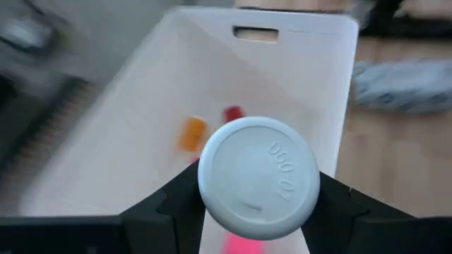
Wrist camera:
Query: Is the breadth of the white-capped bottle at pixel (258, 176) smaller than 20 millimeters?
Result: No
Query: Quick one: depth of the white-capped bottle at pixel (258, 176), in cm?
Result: Roughly 7.5 centimeters
